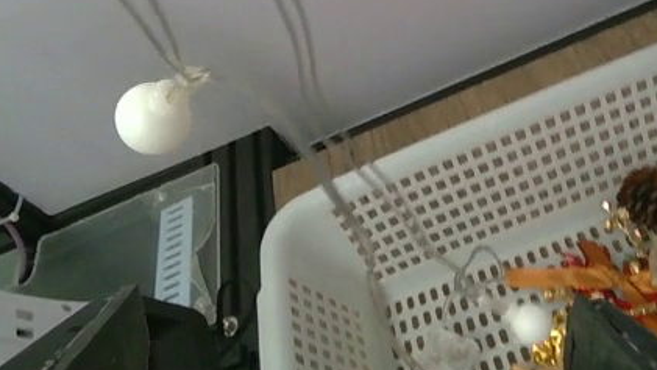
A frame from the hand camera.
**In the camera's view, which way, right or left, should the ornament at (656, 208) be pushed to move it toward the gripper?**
left

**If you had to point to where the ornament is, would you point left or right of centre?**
right

